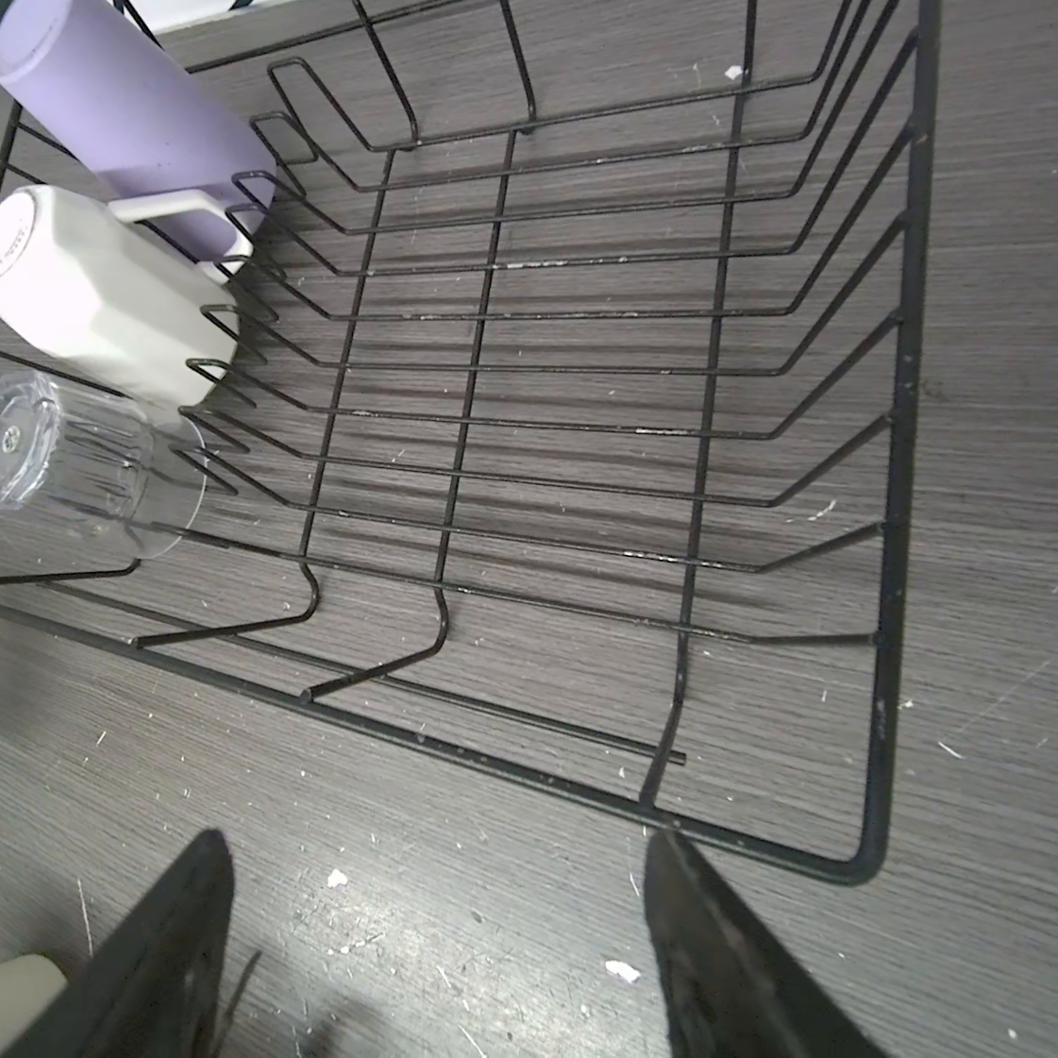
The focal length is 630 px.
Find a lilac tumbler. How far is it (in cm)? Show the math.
Pixel: (138, 120)
Endpoints: (79, 159), (169, 57)
Apparent size = √((169 − 79)² + (159 − 57)²) = 136 px
Real size ≈ 6.6 cm
Distance from the camera = focal length × real size ÷ apparent size = 630 × 6.6 ÷ 136 = 30.6 cm
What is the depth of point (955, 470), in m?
0.24
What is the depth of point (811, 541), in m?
0.26
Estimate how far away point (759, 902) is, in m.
0.24
